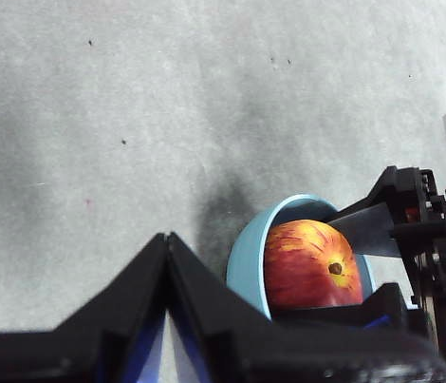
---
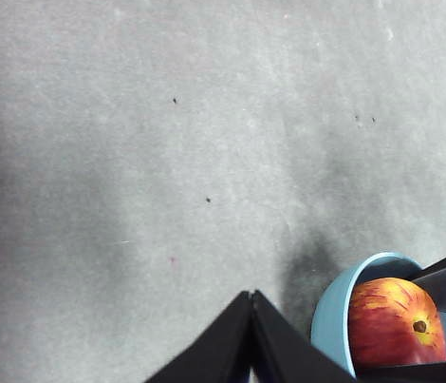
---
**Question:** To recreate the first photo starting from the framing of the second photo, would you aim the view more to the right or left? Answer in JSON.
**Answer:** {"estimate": "right"}

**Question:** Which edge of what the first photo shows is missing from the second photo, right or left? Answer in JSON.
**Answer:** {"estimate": "right"}

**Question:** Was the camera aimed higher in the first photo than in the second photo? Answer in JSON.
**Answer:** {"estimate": "no"}

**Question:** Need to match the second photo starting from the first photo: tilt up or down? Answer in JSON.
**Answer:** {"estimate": "up"}

